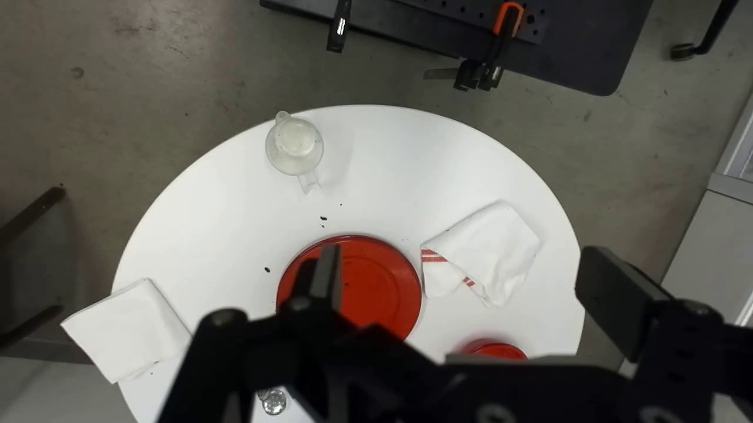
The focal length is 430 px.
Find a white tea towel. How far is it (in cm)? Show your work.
Pixel: (129, 332)
Endpoints: (87, 354), (172, 309)
Apparent span = sqrt((172 - 87)^2 + (354 - 309)^2) = 96 px
True span: about 17.0 cm
Distance from the camera = focal length * true span / apparent span = 430 * 17.0 / 96 = 76.1 cm
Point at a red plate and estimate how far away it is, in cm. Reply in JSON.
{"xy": [380, 278], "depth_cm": 76.8}
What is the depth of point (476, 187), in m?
0.752
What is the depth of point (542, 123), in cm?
148.3
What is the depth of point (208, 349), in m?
0.099
